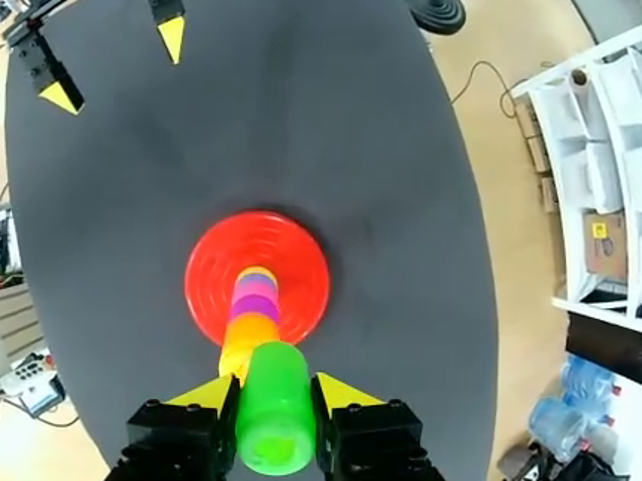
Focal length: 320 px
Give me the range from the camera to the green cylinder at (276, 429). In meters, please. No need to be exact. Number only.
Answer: 0.08
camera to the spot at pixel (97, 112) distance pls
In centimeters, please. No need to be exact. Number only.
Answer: 33
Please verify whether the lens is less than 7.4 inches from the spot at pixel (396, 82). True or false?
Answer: False.
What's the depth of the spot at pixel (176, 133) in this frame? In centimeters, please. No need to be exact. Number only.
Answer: 35
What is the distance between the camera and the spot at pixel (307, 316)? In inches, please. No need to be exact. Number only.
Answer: 14
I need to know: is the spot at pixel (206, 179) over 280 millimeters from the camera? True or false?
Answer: True.
